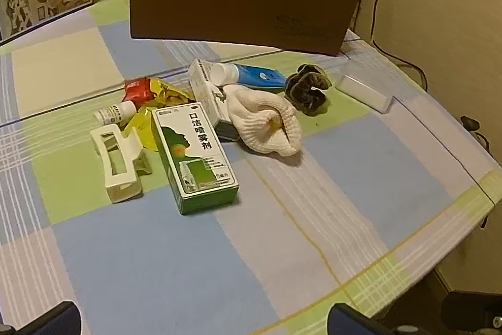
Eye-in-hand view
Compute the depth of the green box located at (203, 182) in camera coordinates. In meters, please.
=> Somewhere near 0.352 meters.
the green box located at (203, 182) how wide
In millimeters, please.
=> I'd estimate 61 millimeters.
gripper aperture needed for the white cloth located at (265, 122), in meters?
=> 0.081 meters wide.
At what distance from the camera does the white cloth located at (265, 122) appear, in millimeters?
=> Around 384 millimeters.
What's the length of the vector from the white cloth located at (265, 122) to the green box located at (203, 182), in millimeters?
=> 98 millimeters or so.
